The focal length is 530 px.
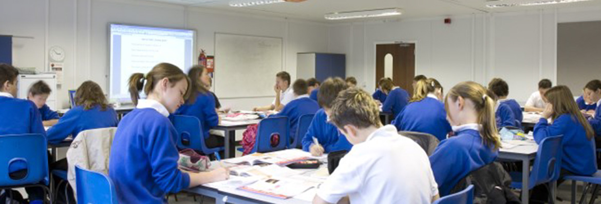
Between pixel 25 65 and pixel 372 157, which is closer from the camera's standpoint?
pixel 372 157

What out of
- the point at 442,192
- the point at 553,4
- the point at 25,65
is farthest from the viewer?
the point at 553,4

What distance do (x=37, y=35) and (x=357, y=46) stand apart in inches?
252

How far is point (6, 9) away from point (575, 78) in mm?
8586

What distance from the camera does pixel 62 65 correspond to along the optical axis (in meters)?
7.34

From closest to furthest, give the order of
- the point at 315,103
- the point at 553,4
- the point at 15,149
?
the point at 15,149, the point at 315,103, the point at 553,4

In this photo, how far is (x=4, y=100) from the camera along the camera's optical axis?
3.64m

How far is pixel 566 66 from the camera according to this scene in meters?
8.83

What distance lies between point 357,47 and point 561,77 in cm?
407

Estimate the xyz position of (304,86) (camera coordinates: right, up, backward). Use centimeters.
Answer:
(5, 16, -548)

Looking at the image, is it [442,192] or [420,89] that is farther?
[420,89]

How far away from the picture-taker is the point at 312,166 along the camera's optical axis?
2.95 m

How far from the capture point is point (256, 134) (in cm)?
482

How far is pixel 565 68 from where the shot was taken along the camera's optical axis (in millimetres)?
8844

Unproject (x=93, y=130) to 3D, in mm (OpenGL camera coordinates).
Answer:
(-1135, -154, -2902)

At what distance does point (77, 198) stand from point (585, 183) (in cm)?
481

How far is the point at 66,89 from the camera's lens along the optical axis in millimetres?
7387

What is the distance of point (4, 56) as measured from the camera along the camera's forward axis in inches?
254

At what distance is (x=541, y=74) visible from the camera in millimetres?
9109

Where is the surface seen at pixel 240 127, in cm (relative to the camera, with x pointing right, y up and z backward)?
(-60, -25, -522)

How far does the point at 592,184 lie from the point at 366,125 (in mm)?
3407

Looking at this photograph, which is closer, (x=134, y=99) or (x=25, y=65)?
(x=134, y=99)

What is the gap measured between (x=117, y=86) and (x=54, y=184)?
4.06m
